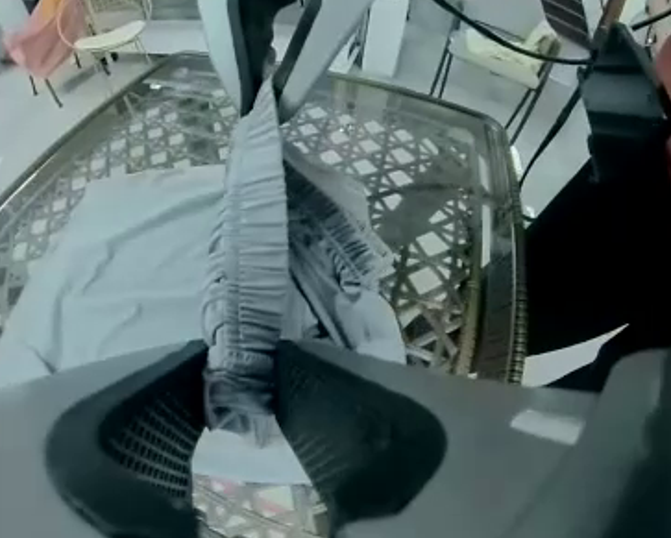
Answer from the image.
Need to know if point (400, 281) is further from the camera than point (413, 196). no
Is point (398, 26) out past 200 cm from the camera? no
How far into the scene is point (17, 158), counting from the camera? 88.0 cm
